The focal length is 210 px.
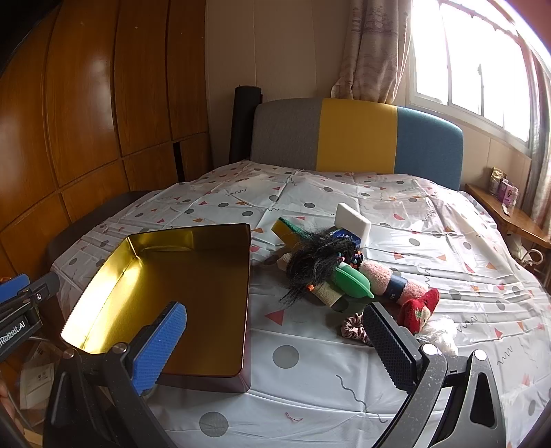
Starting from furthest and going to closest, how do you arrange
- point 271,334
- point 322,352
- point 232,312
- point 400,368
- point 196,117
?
point 196,117, point 232,312, point 271,334, point 322,352, point 400,368

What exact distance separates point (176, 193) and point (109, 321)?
1.853 ft

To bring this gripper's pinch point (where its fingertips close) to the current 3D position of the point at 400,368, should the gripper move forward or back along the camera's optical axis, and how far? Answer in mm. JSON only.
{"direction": "back", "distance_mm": 67}

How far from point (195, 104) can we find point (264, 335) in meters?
1.532

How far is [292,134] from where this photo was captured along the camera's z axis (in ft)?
3.196

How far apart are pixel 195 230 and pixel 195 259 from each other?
0.185 feet

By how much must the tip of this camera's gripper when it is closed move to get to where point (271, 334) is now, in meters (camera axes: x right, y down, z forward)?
(-0.004, 0.082, 0.122)

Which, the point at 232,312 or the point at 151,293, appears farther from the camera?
the point at 151,293

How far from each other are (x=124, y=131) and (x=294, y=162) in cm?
92.7

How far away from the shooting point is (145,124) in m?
0.896

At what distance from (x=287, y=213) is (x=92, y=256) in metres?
0.532

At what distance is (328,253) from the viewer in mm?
273

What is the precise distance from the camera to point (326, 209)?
565 millimetres

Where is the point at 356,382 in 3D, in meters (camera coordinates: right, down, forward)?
(0.095, 0.161, 0.189)

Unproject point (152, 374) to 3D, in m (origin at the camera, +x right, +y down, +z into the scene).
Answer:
(-0.051, 0.056, 0.065)

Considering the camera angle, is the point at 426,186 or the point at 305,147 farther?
the point at 305,147

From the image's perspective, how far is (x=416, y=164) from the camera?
2.534 ft

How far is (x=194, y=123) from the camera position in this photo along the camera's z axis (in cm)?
124.5

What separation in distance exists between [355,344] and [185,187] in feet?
2.577

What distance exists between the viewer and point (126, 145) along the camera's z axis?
82.9cm

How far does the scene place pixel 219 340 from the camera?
24.1cm

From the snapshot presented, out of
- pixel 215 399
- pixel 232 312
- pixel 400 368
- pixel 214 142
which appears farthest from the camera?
pixel 214 142

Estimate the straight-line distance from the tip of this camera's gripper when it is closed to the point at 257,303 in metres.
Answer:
0.174

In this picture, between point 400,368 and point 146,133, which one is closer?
point 400,368

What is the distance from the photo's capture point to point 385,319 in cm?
8.4

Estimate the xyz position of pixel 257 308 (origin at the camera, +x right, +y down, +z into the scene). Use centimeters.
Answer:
(-2.4, 9.4, 28.6)

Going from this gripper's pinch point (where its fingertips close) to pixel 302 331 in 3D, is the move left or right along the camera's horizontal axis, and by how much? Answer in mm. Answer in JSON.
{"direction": "right", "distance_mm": 35}
